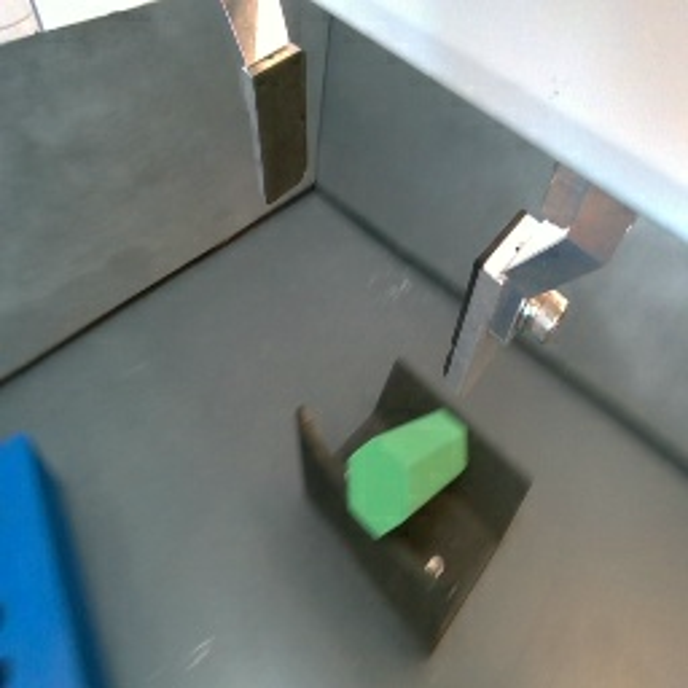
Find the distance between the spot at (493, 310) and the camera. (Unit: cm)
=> 10.8 cm.
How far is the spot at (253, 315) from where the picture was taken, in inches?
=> 16.8 in.
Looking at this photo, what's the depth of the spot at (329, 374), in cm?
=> 38.3 cm.
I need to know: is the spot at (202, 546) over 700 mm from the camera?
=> No.
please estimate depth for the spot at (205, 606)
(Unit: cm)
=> 27.6 cm.
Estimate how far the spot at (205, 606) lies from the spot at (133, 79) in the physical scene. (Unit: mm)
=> 401 mm.
